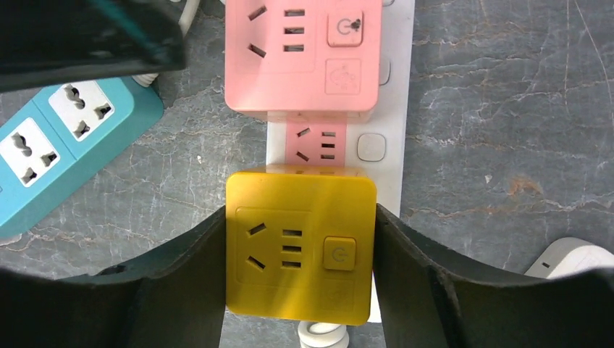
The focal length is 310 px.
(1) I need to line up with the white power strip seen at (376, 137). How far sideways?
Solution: It's 4.0 cm to the right.
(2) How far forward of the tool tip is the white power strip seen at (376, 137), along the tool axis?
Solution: That'd be 4.4 cm.
